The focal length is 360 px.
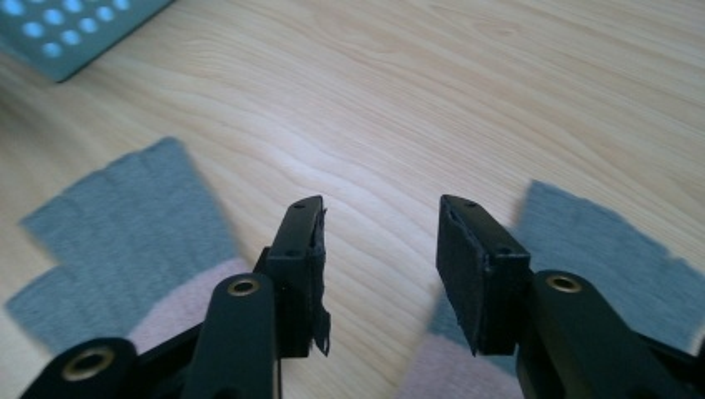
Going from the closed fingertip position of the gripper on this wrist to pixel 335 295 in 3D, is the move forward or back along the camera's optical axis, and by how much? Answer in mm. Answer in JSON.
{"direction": "forward", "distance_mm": 68}

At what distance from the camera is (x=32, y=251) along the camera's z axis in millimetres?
198

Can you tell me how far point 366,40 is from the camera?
0.271m

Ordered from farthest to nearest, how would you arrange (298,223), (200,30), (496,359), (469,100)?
1. (200,30)
2. (469,100)
3. (496,359)
4. (298,223)

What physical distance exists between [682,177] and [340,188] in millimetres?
195

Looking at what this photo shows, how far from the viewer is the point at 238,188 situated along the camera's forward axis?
213 millimetres

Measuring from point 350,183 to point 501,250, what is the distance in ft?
0.472

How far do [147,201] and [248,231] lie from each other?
0.205 ft

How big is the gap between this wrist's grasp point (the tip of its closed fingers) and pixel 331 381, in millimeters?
92

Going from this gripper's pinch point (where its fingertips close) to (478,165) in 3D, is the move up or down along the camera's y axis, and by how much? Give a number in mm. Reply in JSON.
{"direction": "up", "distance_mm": 27}

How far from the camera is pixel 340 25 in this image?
0.281 m

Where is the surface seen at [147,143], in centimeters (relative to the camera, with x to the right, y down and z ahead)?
(-13.2, -3.6, 23.2)

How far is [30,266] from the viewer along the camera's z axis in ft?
0.637

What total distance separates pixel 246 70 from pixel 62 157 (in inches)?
5.18

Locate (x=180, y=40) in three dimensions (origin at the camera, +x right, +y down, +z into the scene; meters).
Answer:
(-0.134, -0.124, 0.281)

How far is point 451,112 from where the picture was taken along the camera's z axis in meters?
0.234

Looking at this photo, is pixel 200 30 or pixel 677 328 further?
pixel 200 30

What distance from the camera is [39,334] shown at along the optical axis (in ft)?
0.573

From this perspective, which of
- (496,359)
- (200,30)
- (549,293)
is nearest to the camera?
(549,293)

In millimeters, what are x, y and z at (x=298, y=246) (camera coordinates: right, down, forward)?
(-11, 10, 77)

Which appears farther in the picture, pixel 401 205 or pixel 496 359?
pixel 401 205

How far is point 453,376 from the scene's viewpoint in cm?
16.1

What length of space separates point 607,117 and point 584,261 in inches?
4.17

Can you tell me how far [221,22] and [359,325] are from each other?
25.8cm

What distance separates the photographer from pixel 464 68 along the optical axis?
25.3 cm

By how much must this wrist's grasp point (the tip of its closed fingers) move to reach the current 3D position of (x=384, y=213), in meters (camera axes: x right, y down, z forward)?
(0.009, 0.001, 0.089)

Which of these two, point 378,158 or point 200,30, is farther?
point 200,30
